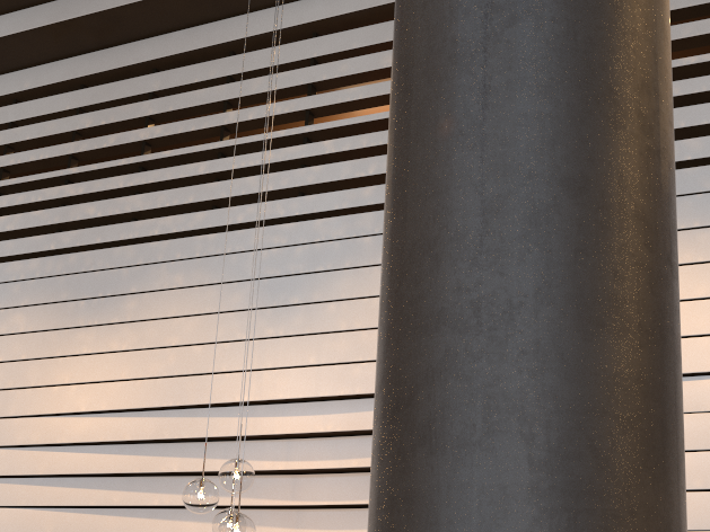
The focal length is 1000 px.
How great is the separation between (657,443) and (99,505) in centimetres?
518

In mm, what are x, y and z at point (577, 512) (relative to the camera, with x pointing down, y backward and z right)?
(250, -980, 225)

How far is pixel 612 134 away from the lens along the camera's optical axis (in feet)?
3.77

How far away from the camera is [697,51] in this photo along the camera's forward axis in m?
7.10

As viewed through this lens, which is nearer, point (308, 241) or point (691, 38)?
point (691, 38)

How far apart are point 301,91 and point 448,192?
5.21m

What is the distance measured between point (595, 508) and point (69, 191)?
6019mm

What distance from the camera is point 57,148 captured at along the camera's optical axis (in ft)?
22.6

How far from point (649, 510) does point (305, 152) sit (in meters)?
4.98

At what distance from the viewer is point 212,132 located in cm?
643

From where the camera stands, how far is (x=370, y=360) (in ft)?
17.1

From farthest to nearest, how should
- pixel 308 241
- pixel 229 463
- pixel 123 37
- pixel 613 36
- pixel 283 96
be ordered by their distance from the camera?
pixel 123 37
pixel 283 96
pixel 308 241
pixel 229 463
pixel 613 36

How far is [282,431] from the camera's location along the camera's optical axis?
5334 mm

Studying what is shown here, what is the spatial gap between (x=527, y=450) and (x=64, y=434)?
533cm

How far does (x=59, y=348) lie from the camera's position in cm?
615

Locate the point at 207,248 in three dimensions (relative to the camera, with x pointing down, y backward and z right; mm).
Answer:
(-95, -5937, -862)

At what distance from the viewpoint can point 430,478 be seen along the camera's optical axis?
3.41 ft

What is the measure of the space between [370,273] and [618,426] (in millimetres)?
4371

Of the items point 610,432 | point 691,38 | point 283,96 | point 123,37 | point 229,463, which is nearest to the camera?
point 610,432

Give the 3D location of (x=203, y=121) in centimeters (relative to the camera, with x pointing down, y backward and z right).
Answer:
(-89, -640, -94)

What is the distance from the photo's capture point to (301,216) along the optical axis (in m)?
5.77

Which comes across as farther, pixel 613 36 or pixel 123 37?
pixel 123 37

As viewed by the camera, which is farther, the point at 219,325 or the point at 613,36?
the point at 219,325
